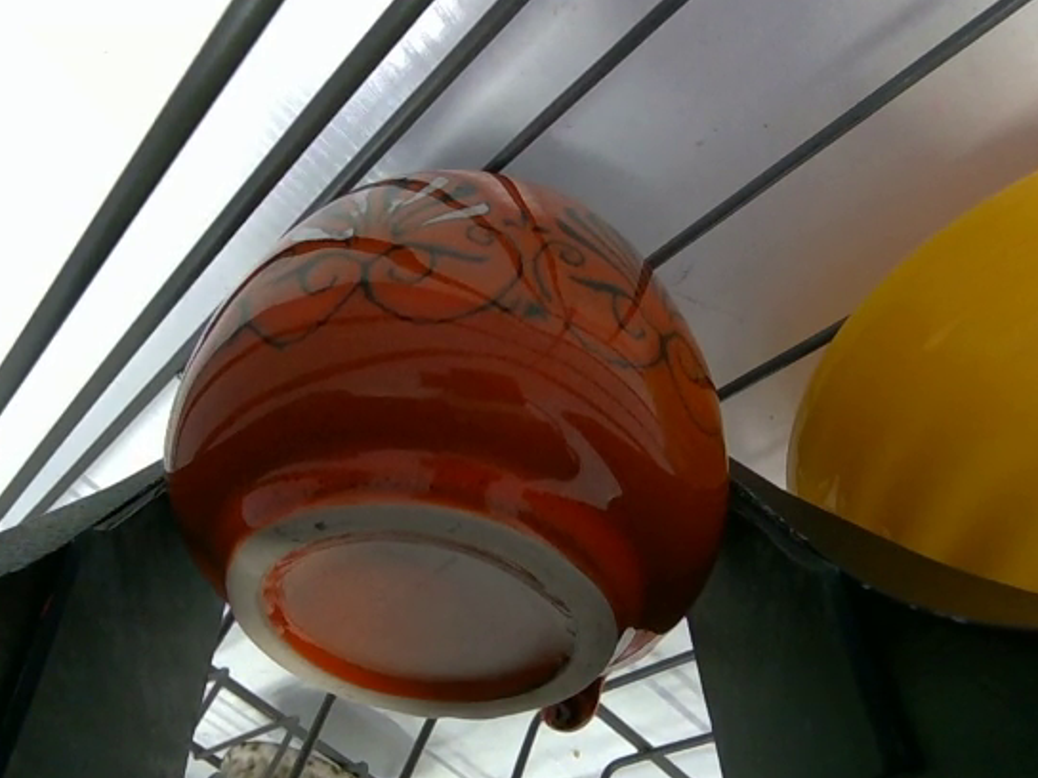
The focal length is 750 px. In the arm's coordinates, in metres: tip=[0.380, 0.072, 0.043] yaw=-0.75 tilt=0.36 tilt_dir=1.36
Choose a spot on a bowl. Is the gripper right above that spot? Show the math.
Bowl: at (977, 410)
Going straight down, the gripper lands at: (457, 446)
Gap right in the image ≈ 0.080 m
Gap up in the image ≈ 0.033 m
Image right, in the arm's axes = (cos(yaw), sin(yaw)) = (cos(-0.75), sin(-0.75)) = (0.732, -0.682)
Image up, in the arm's axes = (-sin(yaw), cos(yaw)) = (0.682, 0.732)
Move = gap right × image right + gap up × image up = 0.080 × (0.732, -0.682) + 0.033 × (0.682, 0.732) = (0.081, -0.030) m
Target = tip + move = (0.380, 0.072) + (0.081, -0.030) = (0.461, 0.042) m
Length of the move = √(0.081² + (-0.030)²) = 0.086 m
Lined up (within 0.02 m)? 0.086 ≥ 0.02, so no
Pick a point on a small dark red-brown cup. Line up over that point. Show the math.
Small dark red-brown cup: at (453, 410)
Going straight down, the gripper lands at: (457, 446)
Gap right in the image ≈ 0.011 m
Gap up in the image ≈ 0.041 m
Image right, in the arm's axes = (cos(yaw), sin(yaw)) = (cos(-0.75), sin(-0.75)) = (0.732, -0.682)
Image up, in the arm's axes = (-sin(yaw), cos(yaw)) = (0.682, 0.732)
Move = gap right × image right + gap up × image up = 0.011 × (0.732, -0.682) + 0.041 × (0.682, 0.732) = (0.036, 0.023) m
Target = tip + move = (0.380, 0.072) + (0.036, 0.023) = (0.416, 0.095) m
Length of the move = √(0.036² + 0.023²) = 0.043 m
Lined up already (within 0.02 m)? 0.043 ≥ 0.02, so no
